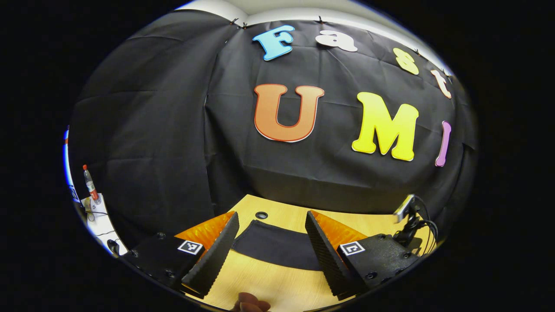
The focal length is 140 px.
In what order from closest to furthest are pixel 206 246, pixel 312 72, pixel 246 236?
pixel 206 246 → pixel 246 236 → pixel 312 72

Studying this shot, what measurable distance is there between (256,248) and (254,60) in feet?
2.77

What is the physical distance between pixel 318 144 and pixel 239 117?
1.128 feet

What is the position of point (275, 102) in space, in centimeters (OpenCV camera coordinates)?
(-0.3, -25.7, 51.1)

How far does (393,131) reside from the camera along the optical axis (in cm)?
37.8

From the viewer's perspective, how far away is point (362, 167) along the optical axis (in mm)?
443

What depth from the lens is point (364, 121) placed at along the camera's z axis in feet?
1.34

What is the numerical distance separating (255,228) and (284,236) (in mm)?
99

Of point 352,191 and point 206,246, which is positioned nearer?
point 206,246

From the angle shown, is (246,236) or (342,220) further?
(342,220)

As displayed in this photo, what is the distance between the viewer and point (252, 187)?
0.60 metres

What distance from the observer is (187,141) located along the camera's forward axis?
478 millimetres

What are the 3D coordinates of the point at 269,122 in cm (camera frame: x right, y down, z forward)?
(-2.8, -16.3, 52.9)

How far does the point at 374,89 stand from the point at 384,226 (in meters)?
0.64

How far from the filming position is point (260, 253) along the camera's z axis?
0.964 feet

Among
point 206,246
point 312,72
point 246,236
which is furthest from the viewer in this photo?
point 312,72

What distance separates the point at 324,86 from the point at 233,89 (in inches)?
15.04

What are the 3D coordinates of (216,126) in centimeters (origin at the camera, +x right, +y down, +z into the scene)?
(-26.4, -16.2, 55.3)

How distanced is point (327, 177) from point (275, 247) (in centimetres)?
32.9

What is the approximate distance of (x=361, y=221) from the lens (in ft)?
1.49

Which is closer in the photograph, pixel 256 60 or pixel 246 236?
pixel 246 236

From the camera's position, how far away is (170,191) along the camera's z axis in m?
0.41

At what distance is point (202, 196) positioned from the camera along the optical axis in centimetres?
55.5
